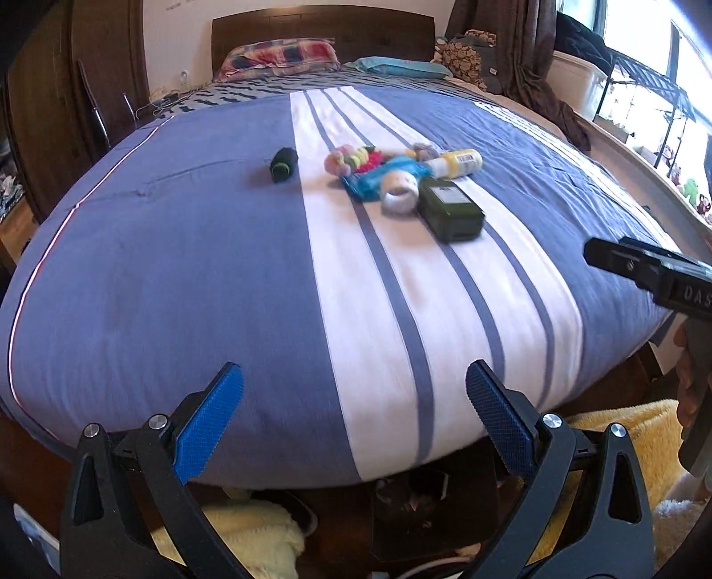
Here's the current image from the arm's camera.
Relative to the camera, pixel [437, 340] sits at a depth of 15.3 centimeters.
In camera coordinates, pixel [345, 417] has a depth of 13.6 centimeters.
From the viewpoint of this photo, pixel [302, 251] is 19.6 centimeters away.
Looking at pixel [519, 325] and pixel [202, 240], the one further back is pixel [202, 240].
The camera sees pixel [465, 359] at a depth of 15.0 centimeters.
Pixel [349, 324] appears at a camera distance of 15.8 centimeters.
